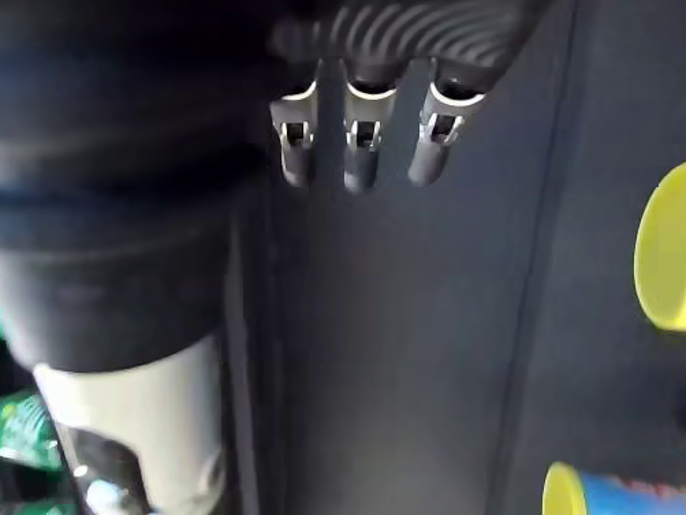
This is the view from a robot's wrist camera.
In this picture, how far from the camera is the spot at (657, 84)? I need it in mm. Number only. Answer: 327
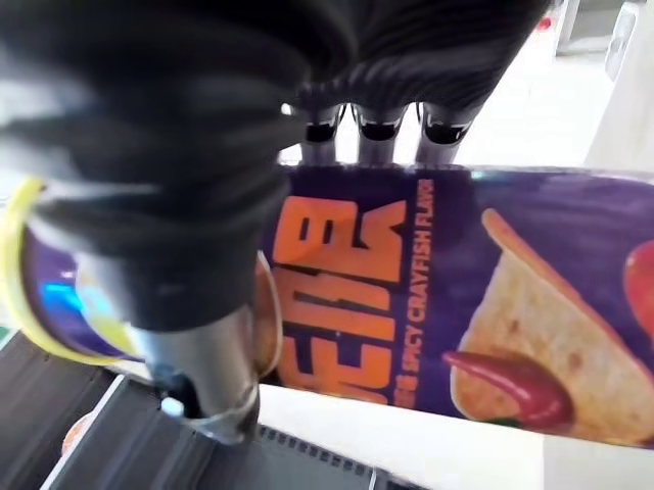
In this picture, how far from the camera is the spot at (33, 182)? I need it in mm. Number only. Answer: 79
